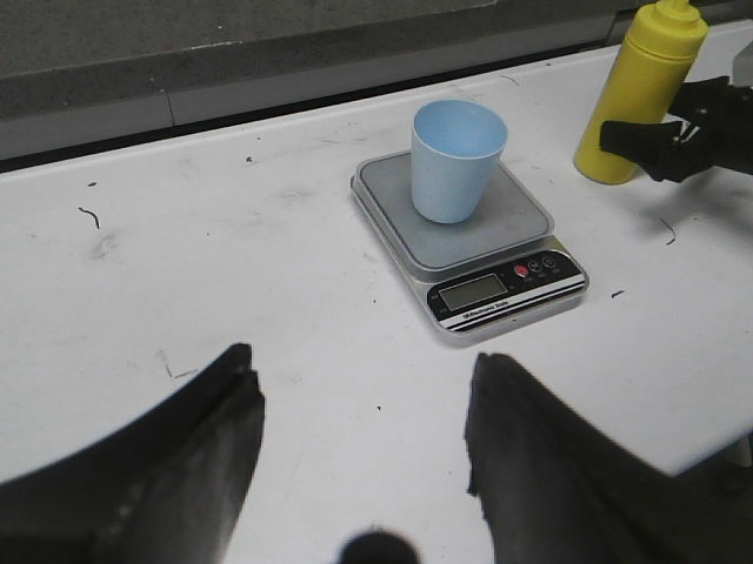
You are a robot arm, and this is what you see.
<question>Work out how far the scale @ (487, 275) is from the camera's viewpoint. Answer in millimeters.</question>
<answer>About 480 mm.</answer>
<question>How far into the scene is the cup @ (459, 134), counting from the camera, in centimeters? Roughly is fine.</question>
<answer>About 48 cm.</answer>
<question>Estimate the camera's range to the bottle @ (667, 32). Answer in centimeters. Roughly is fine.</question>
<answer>About 49 cm.</answer>
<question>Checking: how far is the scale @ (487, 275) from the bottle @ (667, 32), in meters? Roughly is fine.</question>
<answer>About 0.25 m.</answer>
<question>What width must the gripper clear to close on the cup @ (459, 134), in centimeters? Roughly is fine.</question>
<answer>About 7 cm.</answer>
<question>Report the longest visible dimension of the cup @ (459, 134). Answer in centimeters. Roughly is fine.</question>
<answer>About 10 cm.</answer>
